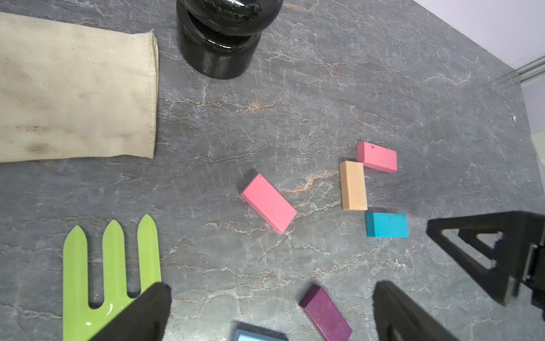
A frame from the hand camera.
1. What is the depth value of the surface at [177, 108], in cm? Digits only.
23.9
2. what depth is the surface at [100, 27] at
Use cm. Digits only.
22.6
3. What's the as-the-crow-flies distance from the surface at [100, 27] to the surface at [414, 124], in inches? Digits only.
18.1
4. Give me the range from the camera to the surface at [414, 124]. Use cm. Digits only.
39.1
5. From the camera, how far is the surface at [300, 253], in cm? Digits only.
25.9
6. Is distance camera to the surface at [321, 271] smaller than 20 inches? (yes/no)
Yes
